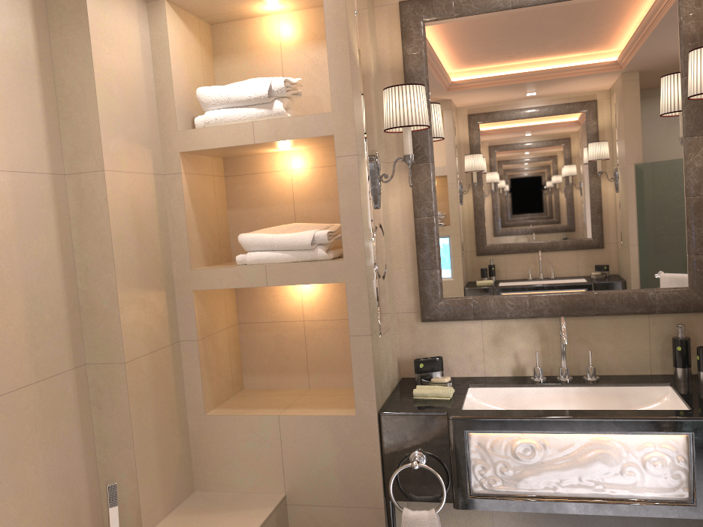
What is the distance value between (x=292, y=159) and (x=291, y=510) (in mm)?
1398

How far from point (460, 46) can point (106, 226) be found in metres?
1.53

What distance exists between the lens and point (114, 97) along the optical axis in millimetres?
2244

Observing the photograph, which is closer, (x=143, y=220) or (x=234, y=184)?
(x=143, y=220)

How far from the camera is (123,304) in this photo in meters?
2.22

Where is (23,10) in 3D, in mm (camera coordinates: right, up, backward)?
(-1016, 786, -2060)

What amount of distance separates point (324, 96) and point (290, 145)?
0.31m

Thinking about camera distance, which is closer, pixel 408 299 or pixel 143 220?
pixel 143 220

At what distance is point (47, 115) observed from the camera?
84.1 inches

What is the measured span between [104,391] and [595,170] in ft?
6.50

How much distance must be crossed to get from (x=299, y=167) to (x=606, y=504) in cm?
170

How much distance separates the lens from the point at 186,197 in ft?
8.30

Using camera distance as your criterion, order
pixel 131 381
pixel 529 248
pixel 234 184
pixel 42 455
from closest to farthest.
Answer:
pixel 42 455 → pixel 131 381 → pixel 529 248 → pixel 234 184

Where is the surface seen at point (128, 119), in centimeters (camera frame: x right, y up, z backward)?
(-78, 50, -232)

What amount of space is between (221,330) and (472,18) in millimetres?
1613

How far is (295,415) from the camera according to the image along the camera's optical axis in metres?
2.47

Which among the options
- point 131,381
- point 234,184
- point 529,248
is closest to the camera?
point 131,381

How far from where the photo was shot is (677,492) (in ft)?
7.03

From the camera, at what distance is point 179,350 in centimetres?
256

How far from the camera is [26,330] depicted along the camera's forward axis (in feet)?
6.53

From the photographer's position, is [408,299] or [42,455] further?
[408,299]

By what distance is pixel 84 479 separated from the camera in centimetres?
220

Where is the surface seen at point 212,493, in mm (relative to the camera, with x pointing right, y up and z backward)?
(-537, -893, -2570)
